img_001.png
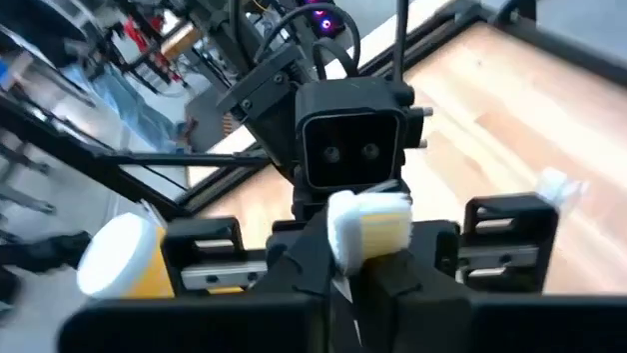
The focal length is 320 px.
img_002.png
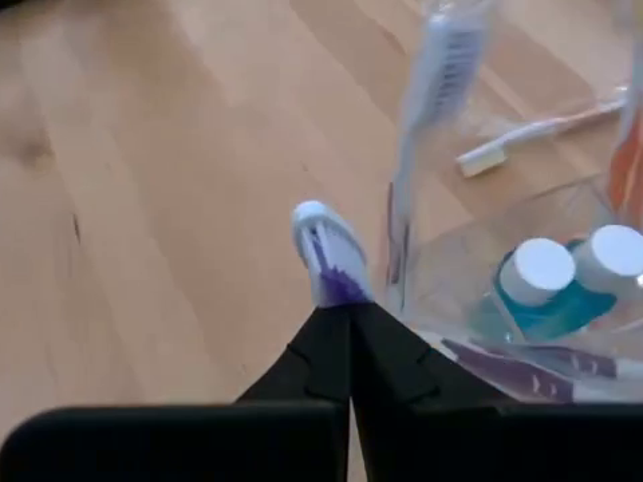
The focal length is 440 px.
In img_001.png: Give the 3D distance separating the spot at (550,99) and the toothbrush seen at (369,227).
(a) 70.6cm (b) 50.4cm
b

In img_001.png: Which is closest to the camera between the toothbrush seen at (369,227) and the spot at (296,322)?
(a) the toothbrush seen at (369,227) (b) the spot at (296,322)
b

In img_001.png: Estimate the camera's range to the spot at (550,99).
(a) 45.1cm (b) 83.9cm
a

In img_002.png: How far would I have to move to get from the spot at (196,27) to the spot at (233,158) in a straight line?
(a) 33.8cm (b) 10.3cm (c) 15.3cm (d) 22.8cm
c

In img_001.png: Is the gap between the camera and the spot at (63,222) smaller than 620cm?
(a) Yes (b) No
a

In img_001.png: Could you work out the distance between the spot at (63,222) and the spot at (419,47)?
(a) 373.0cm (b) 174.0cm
a

